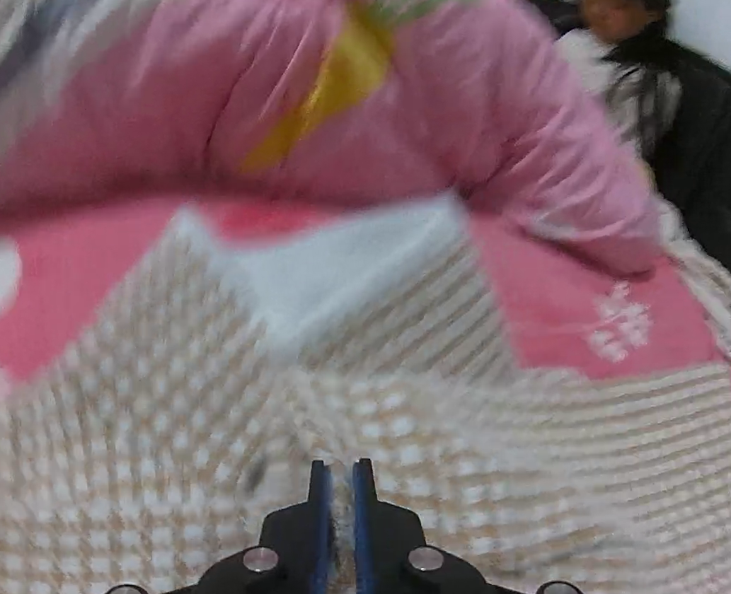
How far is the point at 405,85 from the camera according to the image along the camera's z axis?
33.9cm

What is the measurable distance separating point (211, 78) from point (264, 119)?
0.052 metres

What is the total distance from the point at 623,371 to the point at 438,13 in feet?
1.093

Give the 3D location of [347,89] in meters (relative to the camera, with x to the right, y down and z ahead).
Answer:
(-0.011, -0.161, 0.310)

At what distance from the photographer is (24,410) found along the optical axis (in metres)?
0.131

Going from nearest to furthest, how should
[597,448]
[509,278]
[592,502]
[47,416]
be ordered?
[47,416] → [592,502] → [597,448] → [509,278]

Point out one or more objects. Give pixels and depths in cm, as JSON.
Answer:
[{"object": "checked sweater", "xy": [164, 460], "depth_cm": 12.9}, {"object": "pink quilt", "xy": [220, 71], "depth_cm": 27.6}]

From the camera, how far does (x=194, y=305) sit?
15.7 cm

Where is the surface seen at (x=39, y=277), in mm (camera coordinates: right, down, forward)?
(-219, -23, 238)

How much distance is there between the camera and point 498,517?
5.40 inches

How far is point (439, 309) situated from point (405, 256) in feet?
0.084

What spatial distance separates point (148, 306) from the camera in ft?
0.498

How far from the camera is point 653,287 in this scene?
1.517 ft

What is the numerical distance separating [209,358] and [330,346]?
0.044m

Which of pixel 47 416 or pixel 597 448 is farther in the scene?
pixel 597 448

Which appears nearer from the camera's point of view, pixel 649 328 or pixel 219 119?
pixel 219 119

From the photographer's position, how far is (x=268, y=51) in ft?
0.896

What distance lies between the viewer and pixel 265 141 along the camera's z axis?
0.321 metres
